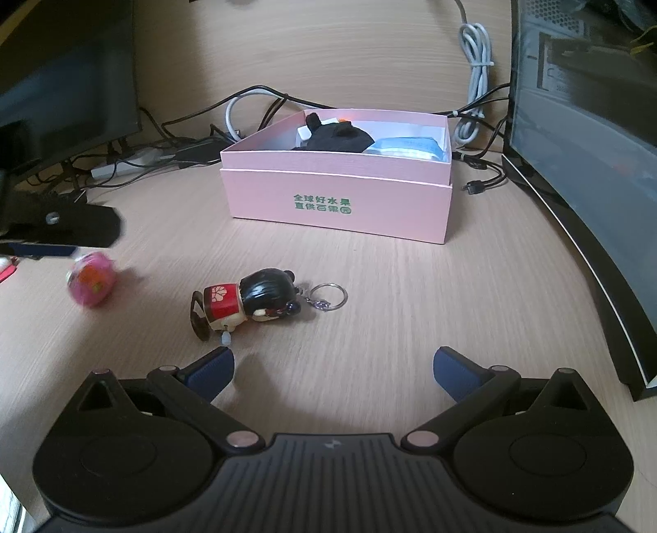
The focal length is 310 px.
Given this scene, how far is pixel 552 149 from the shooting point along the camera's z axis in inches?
8.75

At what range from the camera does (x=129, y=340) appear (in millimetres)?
172

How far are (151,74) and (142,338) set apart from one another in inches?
21.05

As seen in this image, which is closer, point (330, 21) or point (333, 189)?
point (333, 189)

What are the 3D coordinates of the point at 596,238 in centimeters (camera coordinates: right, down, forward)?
(19.3, -2.9, 16.2)

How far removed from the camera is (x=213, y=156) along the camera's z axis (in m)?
0.437

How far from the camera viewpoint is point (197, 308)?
0.602 ft

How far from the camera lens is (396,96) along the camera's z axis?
0.396 meters

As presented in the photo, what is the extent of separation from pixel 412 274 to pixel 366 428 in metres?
0.114

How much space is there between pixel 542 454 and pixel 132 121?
521 millimetres

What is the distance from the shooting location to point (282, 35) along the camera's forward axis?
357 mm

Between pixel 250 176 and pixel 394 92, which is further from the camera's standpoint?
pixel 394 92

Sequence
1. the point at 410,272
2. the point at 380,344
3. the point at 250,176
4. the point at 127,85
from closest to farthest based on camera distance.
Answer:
the point at 380,344
the point at 410,272
the point at 250,176
the point at 127,85

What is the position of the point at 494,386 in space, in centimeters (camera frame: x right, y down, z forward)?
(4.6, 3.1, 7.5)

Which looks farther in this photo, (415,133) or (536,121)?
(415,133)

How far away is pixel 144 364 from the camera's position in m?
0.158

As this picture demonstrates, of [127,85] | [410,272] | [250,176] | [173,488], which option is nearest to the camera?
[173,488]

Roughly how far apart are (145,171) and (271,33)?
32.5 cm

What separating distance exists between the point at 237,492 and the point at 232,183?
26.0cm

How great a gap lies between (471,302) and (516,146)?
26.3cm

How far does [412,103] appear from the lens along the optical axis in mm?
398

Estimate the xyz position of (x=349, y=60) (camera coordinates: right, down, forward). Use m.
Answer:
(0.023, -0.325, 0.373)

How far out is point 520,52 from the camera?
0.243m
